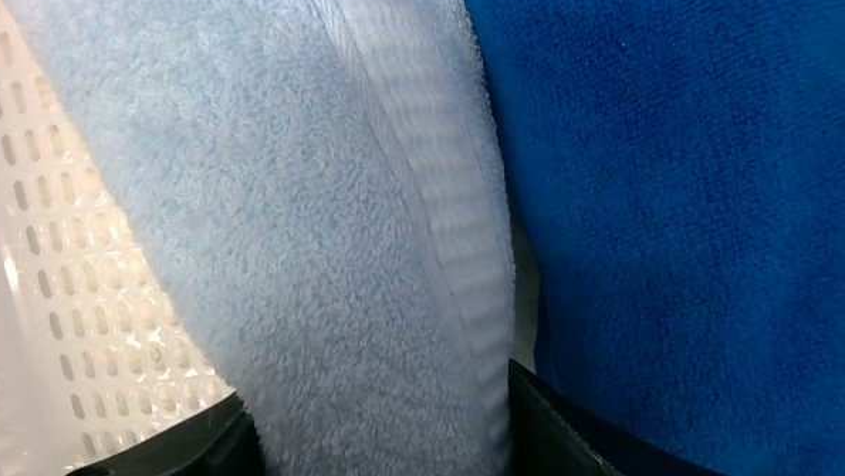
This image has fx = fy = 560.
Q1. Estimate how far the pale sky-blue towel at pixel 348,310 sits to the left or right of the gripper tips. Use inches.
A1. left: 0.3

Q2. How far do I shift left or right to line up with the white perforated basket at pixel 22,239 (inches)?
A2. left: 5.2

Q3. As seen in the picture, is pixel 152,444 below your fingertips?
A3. yes

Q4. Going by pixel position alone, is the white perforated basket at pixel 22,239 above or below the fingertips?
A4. above

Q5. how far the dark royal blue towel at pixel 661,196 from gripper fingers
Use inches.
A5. 3.0

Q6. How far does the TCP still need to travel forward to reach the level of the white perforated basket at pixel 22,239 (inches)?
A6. 2.4

